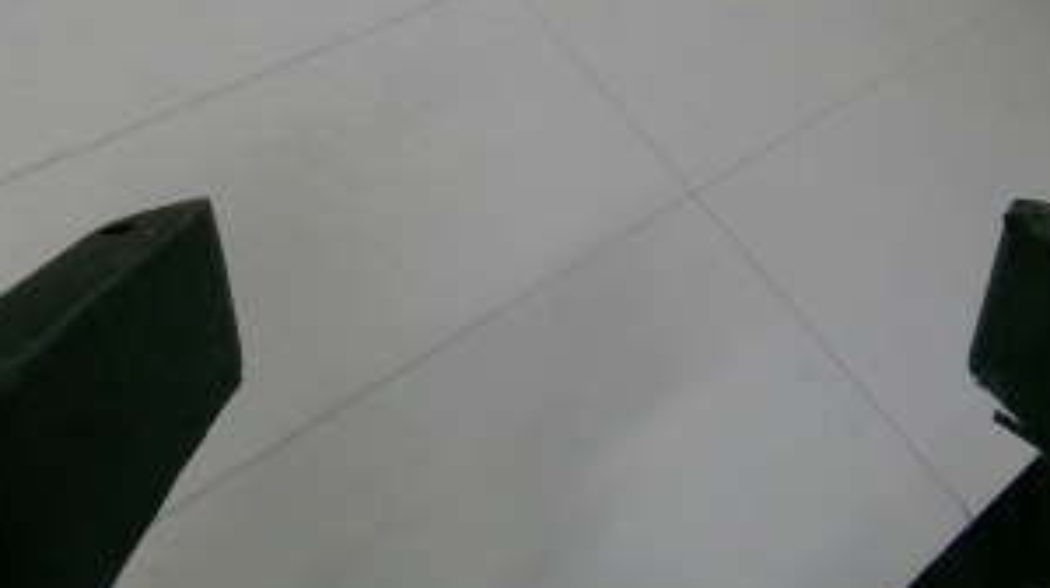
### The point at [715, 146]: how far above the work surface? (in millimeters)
0 mm

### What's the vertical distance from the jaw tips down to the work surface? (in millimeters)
79 mm

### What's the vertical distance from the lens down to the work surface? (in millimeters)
173 mm

